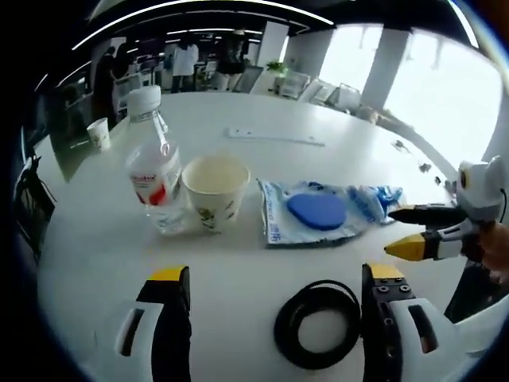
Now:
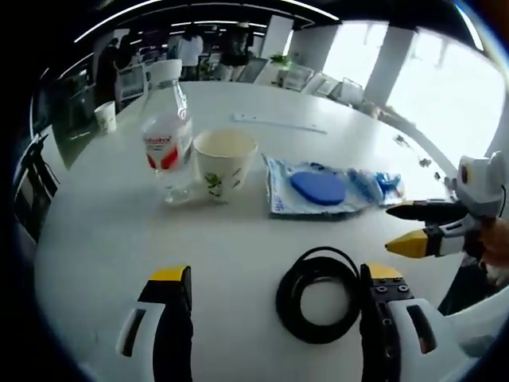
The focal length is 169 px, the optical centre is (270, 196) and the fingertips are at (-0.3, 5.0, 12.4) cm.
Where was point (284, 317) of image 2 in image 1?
[282, 346]
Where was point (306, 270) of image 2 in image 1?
[306, 300]
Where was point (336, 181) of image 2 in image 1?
[336, 201]
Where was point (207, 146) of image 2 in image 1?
[197, 179]
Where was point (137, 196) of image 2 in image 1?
[131, 223]
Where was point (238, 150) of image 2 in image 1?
[229, 184]
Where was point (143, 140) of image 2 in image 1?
[129, 177]
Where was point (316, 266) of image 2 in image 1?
[316, 297]
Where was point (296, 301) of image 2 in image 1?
[294, 330]
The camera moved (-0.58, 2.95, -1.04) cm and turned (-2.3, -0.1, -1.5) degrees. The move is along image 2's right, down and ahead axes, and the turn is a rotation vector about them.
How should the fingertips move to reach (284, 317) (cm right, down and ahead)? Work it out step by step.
In image 1: (282, 346)
Lens distortion: too large to triangulate
Estimated depth ~ 14.0 cm
Right of the camera ~ 1.4 cm
Down from the camera ~ 12.4 cm
Offset = (right, down, depth) - fingertips = (1.4, 12.4, 14.0) - (-0.3, 5.0, 12.4) = (1.7, 7.4, 1.6) cm
Would the fingertips close on that exact spot? no
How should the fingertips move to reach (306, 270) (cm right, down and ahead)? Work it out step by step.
In image 1: (306, 300)
Lens distortion: too large to triangulate
Estimated depth ~ 17.8 cm
Right of the camera ~ 4.2 cm
Down from the camera ~ 8.6 cm
Offset = (right, down, depth) - fingertips = (4.2, 8.6, 17.8) - (-0.3, 5.0, 12.4) = (4.5, 3.6, 5.4) cm
Would the fingertips close on that exact spot? no
